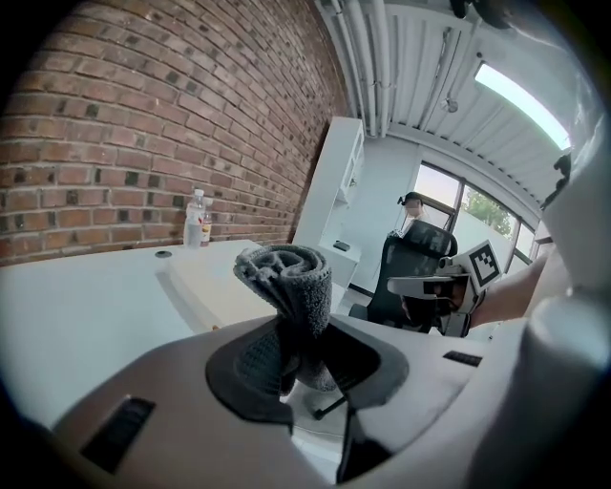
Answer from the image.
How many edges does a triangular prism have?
A triangular prism has nine edges.
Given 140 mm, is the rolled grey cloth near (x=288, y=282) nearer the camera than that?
yes
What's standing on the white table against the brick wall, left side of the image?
Those are clear plastic bottles.
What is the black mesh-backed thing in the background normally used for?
It's an office chair, used for sitting at a desk.
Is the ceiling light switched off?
No, it's on.
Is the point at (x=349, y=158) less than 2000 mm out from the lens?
yes
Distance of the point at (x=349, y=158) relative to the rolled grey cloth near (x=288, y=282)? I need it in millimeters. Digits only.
1282
